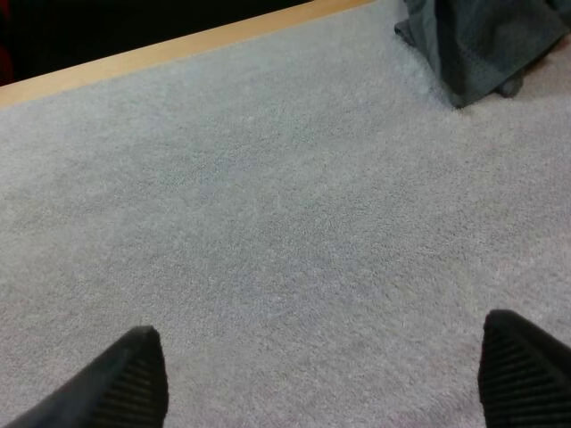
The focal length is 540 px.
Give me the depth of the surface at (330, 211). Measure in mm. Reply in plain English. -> In this image, the depth of the surface at (330, 211) is roughly 436 millimetres.
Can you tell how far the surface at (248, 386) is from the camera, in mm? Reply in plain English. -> From the lens, the surface at (248, 386) is about 340 millimetres away.
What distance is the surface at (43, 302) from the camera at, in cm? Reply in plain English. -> In this image, the depth of the surface at (43, 302) is roughly 40.1 centimetres.
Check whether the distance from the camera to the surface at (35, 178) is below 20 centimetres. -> No
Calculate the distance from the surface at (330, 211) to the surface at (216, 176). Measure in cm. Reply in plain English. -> The 3D distance between the surface at (330, 211) and the surface at (216, 176) comes to 11.3 centimetres.
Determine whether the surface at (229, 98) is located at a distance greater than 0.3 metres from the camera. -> Yes
